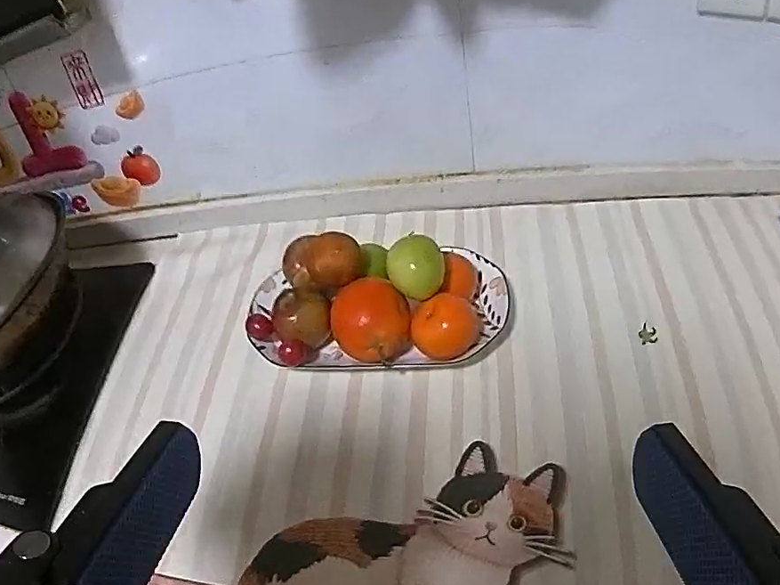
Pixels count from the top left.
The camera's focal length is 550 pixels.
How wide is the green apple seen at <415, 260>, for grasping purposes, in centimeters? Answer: 5.2 centimetres wide.
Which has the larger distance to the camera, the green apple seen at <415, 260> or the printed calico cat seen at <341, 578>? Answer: The green apple, I'd say.
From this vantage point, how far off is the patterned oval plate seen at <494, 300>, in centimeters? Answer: It's roughly 55.9 centimetres from the lens.
